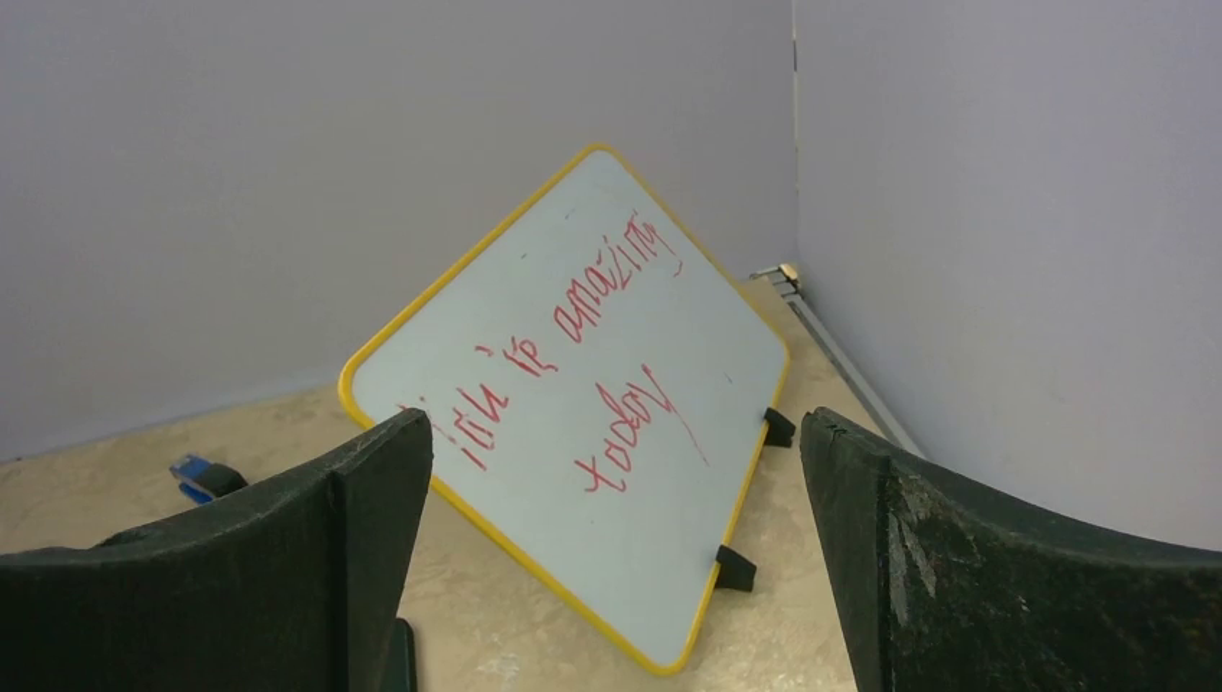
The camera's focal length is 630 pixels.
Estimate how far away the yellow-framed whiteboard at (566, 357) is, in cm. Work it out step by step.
True size ≈ 27.9 cm
Edges: (456, 262), (741, 509)
Apparent size = √((741 − 456)² + (509 − 262)²) = 377 px
Distance = focal length × true size / apparent size = 630 × 27.9 / 377 = 46.6 cm
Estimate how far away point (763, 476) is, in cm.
53.4
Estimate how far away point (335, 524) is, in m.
0.099
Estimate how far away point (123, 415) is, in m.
0.780
